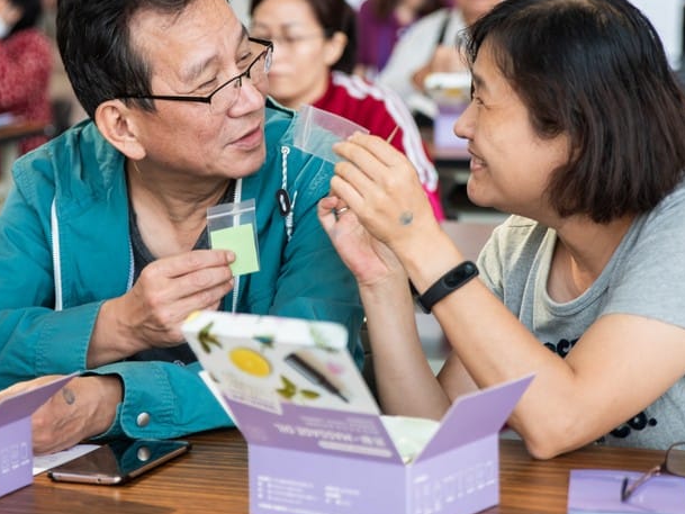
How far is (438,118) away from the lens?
4506 millimetres

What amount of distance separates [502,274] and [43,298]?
68 cm

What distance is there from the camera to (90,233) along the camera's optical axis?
2.06m

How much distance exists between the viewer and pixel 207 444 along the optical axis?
1745 millimetres

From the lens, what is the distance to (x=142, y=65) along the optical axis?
199cm

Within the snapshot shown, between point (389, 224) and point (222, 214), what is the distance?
294 millimetres

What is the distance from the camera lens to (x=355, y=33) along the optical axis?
432cm

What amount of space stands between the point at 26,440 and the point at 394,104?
2.35 meters

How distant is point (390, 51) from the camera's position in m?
6.18

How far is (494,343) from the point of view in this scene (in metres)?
1.64

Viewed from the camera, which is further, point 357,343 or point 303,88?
point 303,88

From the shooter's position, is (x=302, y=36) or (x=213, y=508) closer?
(x=213, y=508)

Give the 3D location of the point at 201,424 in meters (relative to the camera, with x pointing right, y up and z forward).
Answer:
(-0.18, -0.21, 1.77)

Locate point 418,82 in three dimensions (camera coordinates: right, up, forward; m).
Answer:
(0.29, 0.66, 5.30)

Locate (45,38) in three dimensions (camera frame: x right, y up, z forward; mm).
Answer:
(-1173, 862, 5501)

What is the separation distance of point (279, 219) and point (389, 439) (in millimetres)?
756

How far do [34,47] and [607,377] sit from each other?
4033mm

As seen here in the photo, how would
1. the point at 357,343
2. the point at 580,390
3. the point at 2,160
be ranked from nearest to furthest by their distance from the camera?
the point at 580,390
the point at 357,343
the point at 2,160

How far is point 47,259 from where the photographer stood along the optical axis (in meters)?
2.09

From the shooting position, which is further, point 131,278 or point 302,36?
point 302,36

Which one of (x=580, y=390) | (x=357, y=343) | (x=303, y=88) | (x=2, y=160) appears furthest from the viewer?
(x=2, y=160)

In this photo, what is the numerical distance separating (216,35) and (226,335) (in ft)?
2.46

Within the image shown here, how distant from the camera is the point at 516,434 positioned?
5.69ft
